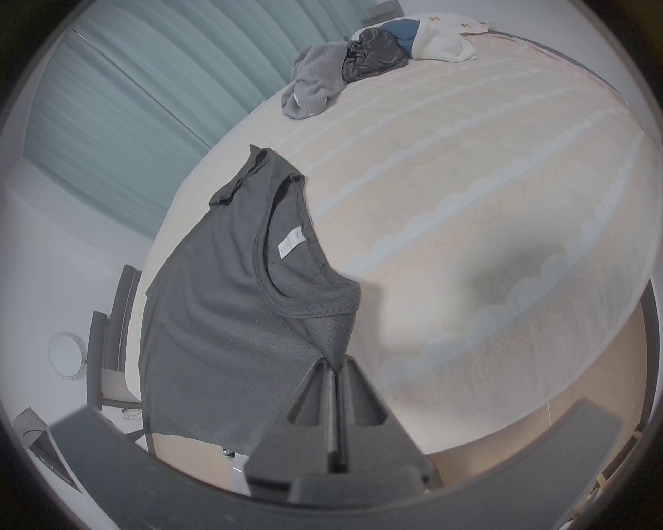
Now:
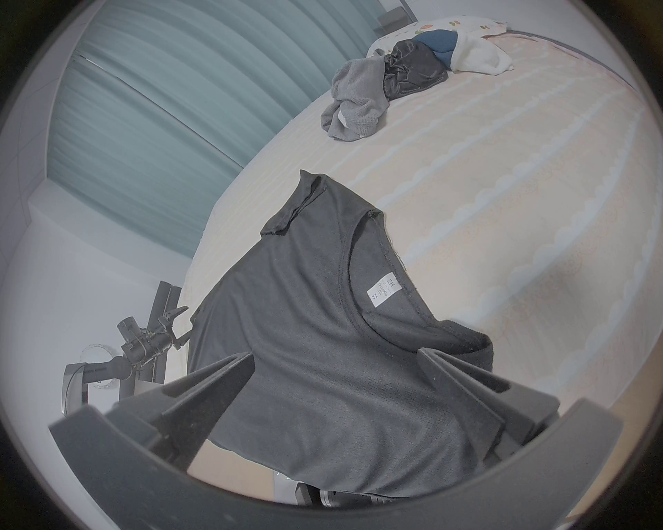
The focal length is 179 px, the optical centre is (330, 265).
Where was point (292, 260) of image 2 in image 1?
[228, 225]
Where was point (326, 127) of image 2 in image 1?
[284, 107]
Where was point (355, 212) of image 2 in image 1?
[281, 176]
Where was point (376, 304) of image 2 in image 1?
[282, 256]
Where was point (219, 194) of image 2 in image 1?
[187, 174]
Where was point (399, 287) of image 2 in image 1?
[303, 238]
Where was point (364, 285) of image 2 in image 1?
[277, 240]
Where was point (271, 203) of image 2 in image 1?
[225, 177]
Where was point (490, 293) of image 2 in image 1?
[386, 240]
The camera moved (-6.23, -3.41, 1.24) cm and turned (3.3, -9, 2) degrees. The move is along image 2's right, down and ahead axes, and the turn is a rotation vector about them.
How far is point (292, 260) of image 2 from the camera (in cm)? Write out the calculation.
Match in image 1: (228, 225)
Lens distortion: too large to triangulate
Depth ≈ 26.2 cm
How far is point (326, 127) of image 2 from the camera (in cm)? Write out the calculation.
Match in image 1: (284, 107)
Lens distortion: too large to triangulate
Depth ≈ 40.2 cm
